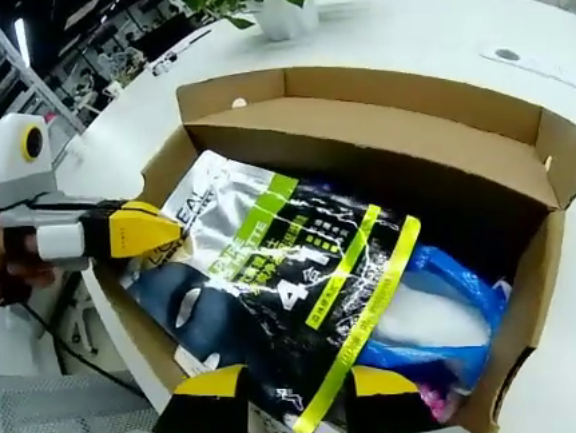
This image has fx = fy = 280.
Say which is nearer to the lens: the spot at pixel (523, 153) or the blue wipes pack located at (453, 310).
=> The blue wipes pack located at (453, 310).
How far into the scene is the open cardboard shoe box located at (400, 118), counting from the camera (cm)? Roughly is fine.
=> 22 cm.
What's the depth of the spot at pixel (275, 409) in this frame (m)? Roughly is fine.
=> 0.10 m.
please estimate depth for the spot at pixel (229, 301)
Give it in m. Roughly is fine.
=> 0.14 m.
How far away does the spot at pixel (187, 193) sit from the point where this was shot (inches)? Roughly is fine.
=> 7 in.
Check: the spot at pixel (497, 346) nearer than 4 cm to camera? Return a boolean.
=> False
